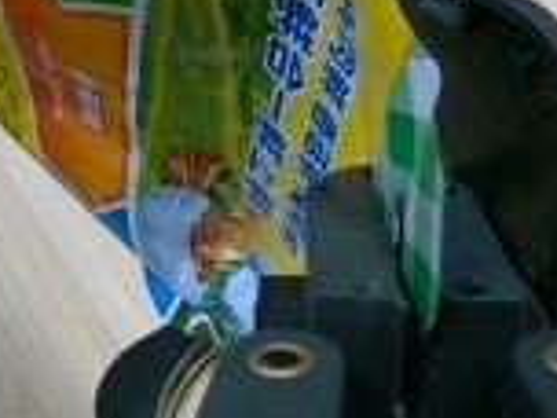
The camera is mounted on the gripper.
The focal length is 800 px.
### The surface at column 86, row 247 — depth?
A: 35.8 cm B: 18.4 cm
A: 35.8 cm

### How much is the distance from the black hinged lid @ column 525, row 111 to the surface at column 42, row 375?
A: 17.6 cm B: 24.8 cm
B: 24.8 cm

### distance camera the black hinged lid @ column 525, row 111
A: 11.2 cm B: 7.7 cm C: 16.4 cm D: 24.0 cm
A: 11.2 cm

